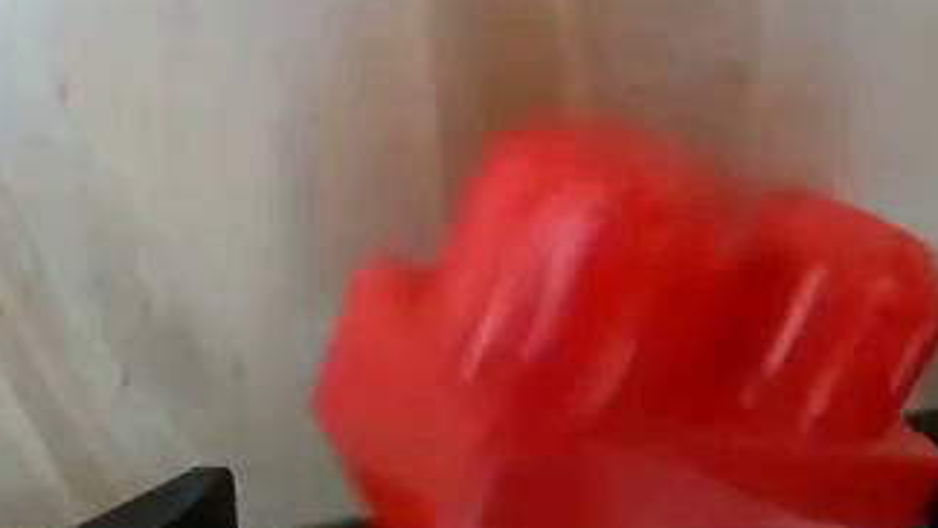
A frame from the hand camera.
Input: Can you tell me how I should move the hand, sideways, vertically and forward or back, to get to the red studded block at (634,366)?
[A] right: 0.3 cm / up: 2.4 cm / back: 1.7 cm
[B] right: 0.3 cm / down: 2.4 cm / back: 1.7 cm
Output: [A] right: 0.3 cm / up: 2.4 cm / back: 1.7 cm
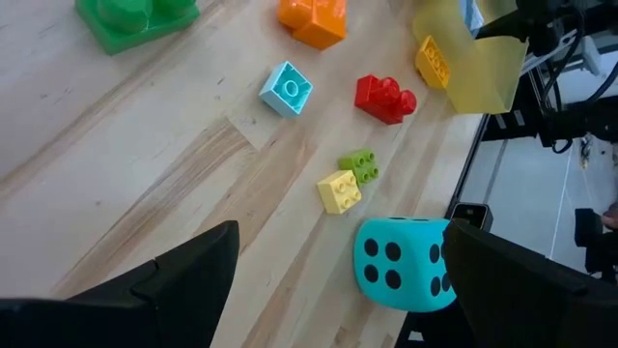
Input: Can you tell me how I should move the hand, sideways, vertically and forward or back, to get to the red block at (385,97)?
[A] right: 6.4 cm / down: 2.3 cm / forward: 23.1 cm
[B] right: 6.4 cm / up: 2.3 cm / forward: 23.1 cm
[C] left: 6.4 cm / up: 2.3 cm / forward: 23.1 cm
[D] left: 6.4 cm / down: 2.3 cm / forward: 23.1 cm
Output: [B] right: 6.4 cm / up: 2.3 cm / forward: 23.1 cm
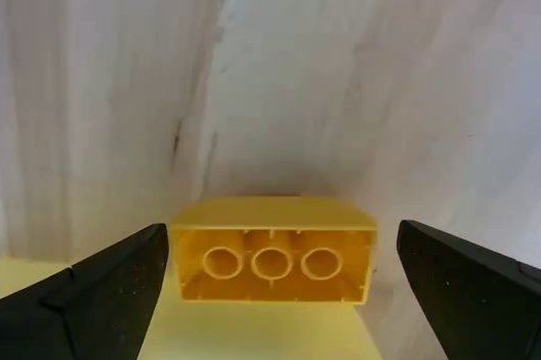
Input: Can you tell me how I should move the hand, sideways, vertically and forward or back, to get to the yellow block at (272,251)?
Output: Left: 0.7 cm / down: 0.2 cm / back: 0.2 cm
